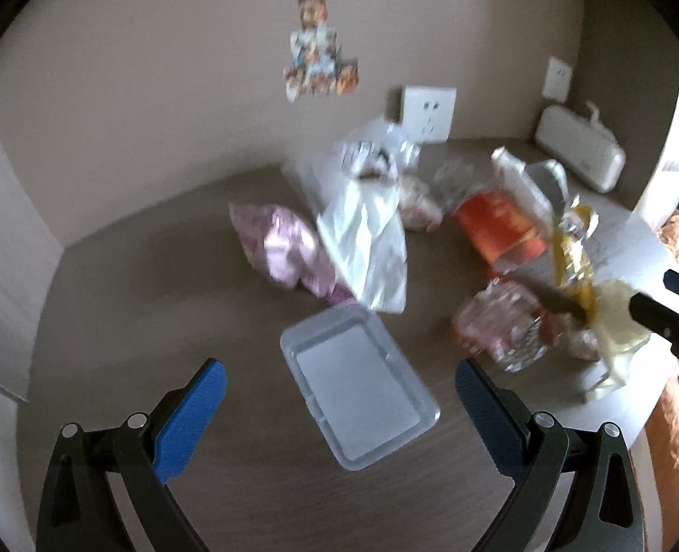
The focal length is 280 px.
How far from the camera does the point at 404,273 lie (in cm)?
17.8

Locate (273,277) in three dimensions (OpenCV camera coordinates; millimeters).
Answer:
(-41, 1, 174)

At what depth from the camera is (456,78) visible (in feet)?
0.941

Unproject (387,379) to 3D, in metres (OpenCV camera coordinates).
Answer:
(0.029, 0.062, 0.159)

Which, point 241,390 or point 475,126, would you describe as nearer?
point 241,390

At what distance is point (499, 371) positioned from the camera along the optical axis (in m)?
0.156

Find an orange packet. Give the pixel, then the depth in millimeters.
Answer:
[497, 227], 183 millimeters

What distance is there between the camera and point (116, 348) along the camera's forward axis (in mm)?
172

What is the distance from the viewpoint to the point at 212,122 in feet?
0.829

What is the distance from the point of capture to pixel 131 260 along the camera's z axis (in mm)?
233

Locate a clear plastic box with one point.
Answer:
[359, 387]

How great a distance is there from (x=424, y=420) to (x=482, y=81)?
16.73 inches

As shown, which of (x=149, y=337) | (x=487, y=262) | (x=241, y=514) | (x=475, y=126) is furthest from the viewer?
(x=475, y=126)

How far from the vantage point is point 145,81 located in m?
0.182

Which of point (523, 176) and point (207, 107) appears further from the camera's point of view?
point (207, 107)

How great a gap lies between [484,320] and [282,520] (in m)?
0.166

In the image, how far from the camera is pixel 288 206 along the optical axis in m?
0.266

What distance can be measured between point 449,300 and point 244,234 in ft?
0.532

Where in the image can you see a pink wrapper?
(283, 250)

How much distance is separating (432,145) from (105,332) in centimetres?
44.2

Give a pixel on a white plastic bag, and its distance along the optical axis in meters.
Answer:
(370, 236), 0.183 meters
